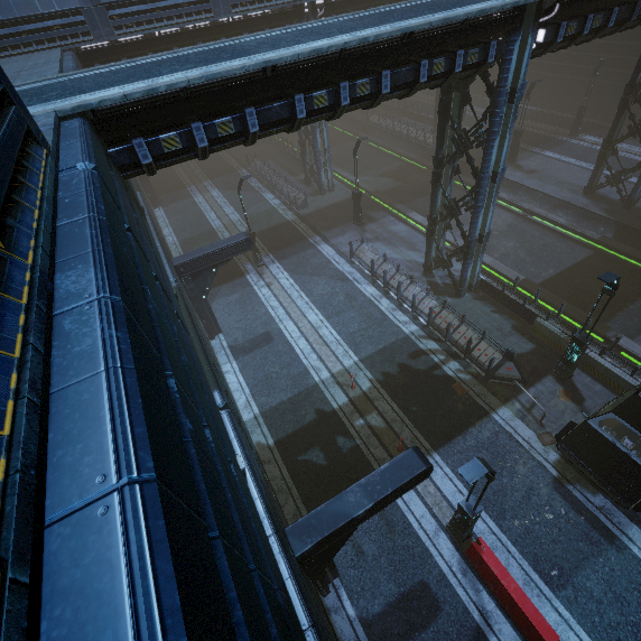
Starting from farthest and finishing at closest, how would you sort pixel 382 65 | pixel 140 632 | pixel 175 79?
pixel 382 65 > pixel 175 79 > pixel 140 632

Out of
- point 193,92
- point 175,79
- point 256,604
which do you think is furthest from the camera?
point 193,92

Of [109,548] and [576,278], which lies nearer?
[109,548]

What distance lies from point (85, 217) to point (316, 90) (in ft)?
25.8

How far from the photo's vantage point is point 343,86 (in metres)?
9.16

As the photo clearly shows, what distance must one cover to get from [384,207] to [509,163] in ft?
36.5

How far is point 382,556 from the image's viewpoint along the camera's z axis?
37.7 ft

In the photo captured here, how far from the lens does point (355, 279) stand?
821 inches

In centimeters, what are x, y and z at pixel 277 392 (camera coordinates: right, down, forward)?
(-191, 317, 1610)

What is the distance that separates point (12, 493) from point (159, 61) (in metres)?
11.4

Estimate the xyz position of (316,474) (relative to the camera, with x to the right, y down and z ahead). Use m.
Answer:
(-0.14, 5.63, 13.44)

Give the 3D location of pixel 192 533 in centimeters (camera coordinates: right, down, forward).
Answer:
(-64, 107, 185)

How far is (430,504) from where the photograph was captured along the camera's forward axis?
12.3 m

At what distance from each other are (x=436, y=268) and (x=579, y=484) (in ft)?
37.1

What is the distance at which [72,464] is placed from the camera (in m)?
1.70

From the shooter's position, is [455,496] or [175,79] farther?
[455,496]

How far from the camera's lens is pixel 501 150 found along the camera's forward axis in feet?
45.0

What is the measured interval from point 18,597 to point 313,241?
23.7 m

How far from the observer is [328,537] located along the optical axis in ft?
25.5

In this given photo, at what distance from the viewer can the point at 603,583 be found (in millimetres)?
10407

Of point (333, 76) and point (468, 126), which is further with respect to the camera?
point (468, 126)

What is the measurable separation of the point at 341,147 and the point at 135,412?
41.2 m

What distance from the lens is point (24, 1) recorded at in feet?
49.7
